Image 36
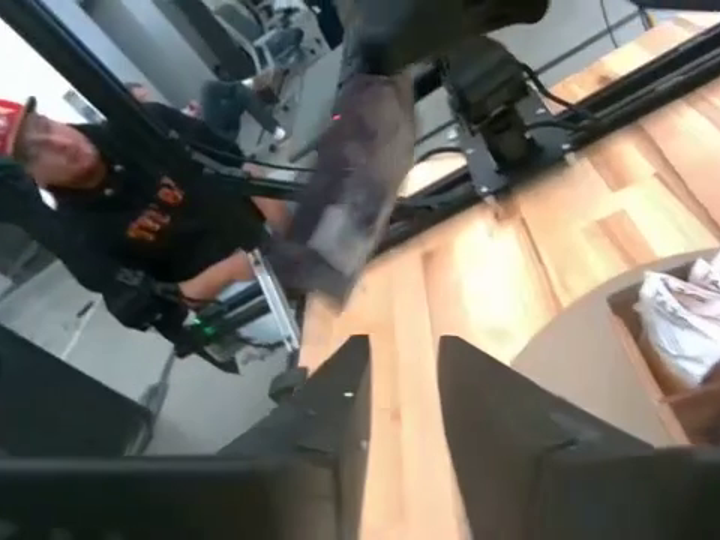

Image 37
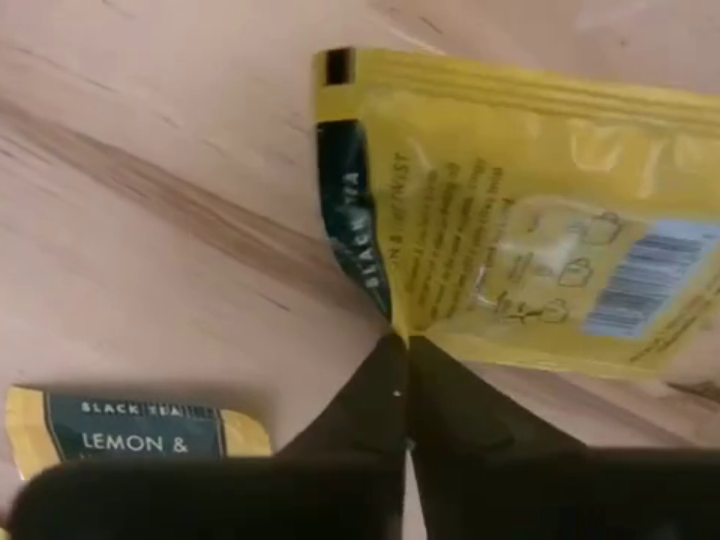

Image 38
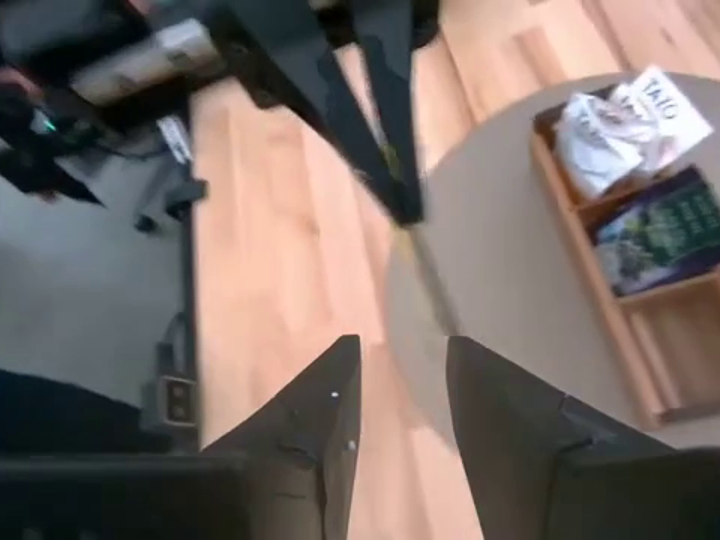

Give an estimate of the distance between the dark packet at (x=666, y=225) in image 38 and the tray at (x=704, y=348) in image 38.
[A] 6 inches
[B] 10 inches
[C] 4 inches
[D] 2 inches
C
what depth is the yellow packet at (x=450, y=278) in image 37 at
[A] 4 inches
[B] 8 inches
A
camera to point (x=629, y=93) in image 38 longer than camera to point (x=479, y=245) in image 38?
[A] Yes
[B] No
B
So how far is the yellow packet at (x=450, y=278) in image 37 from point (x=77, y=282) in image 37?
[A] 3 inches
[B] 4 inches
A
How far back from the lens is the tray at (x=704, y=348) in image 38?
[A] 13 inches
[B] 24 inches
A
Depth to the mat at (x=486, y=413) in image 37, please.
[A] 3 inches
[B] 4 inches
A
